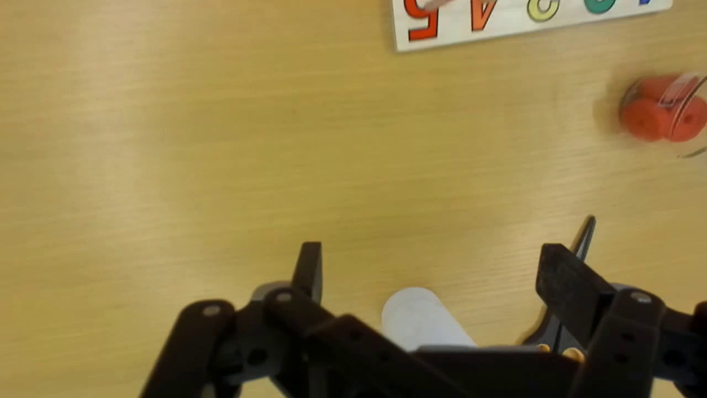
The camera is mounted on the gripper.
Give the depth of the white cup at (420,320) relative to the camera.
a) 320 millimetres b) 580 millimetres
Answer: a
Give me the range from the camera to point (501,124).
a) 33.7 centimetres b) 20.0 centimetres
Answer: a
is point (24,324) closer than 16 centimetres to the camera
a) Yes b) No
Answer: b
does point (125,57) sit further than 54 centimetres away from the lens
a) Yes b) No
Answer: b
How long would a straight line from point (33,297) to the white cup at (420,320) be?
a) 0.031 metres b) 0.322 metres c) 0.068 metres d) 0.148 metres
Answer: b
